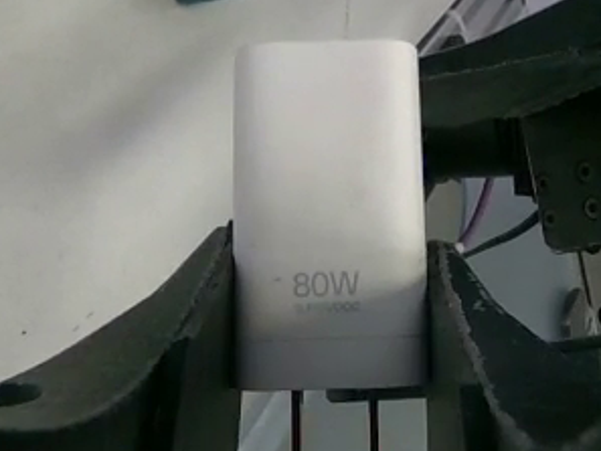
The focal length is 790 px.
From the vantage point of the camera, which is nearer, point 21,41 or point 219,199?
point 21,41

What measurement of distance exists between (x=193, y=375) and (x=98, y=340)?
0.012 m

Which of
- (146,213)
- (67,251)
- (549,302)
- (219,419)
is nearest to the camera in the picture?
(219,419)

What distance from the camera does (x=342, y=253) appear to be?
0.125 meters

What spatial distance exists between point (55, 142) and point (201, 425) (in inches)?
8.39

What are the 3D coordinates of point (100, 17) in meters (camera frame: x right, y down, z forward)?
(-0.077, -0.081, 0.310)

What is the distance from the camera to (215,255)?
13.1 cm

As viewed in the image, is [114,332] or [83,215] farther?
[83,215]

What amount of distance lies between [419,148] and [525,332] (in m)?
0.044

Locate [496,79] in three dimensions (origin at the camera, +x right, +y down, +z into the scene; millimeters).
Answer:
(44, -32, 171)

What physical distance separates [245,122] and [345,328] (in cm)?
3.7

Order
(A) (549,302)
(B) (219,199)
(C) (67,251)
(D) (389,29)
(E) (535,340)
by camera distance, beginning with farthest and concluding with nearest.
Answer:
(A) (549,302), (D) (389,29), (B) (219,199), (C) (67,251), (E) (535,340)

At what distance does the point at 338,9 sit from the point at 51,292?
0.251 metres

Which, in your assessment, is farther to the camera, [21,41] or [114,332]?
[21,41]

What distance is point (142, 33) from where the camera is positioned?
32.8 centimetres

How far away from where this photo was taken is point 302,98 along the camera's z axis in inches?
5.06

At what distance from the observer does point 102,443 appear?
6.8 centimetres

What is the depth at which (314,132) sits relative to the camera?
0.419 feet

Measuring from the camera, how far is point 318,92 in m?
0.128

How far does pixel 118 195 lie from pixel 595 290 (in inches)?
7.53

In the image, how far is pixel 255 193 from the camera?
0.128 meters

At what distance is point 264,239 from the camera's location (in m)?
0.126

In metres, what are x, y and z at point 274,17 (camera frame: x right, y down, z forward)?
(-0.013, -0.108, 0.406)
